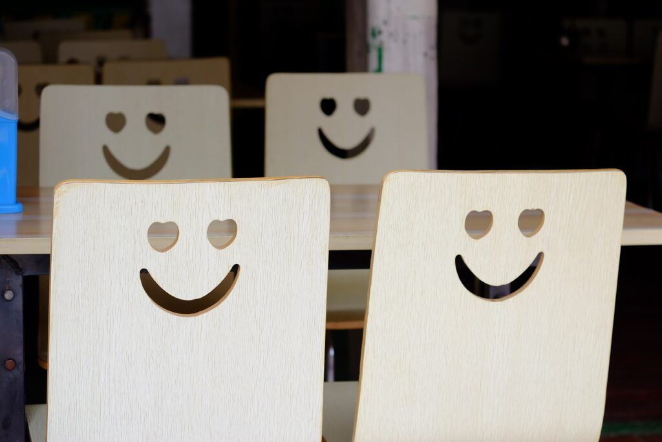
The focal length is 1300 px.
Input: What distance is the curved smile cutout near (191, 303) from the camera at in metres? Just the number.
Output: 1.92
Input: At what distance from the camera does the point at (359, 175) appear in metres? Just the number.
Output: 2.35
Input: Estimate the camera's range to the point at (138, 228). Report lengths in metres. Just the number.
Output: 1.46
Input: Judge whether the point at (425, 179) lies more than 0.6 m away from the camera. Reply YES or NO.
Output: YES
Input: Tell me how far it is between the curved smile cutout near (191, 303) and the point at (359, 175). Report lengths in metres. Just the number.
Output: 0.54
